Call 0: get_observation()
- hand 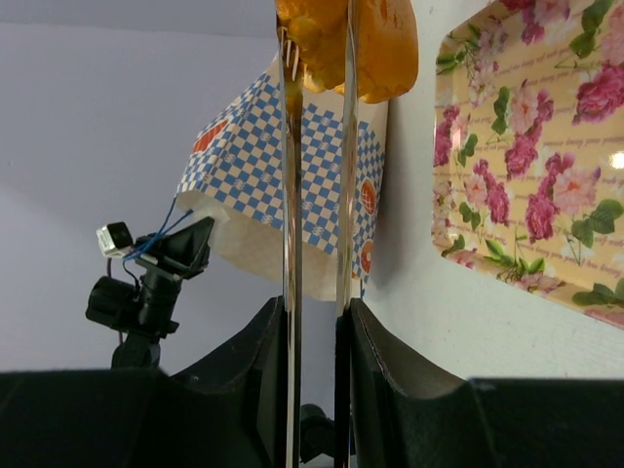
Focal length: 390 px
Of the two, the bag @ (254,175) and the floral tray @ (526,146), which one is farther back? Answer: bag
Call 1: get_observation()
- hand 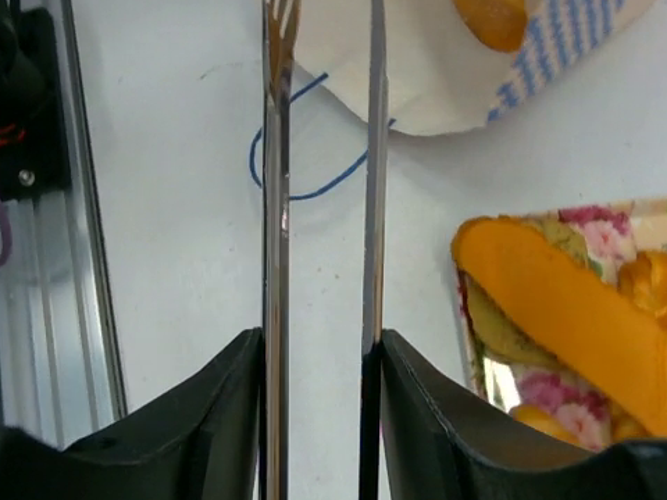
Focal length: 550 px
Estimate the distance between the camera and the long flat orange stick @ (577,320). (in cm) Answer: 36.3
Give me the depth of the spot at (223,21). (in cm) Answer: 53.0
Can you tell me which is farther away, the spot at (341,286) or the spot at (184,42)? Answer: spot at (184,42)
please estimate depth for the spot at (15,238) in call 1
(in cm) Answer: 47.5
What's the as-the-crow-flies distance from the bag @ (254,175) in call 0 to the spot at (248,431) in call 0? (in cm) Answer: 40.5
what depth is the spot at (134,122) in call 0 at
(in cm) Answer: 82.1
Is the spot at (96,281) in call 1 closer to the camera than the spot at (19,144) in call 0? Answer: Yes.
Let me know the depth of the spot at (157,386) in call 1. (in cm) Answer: 43.5
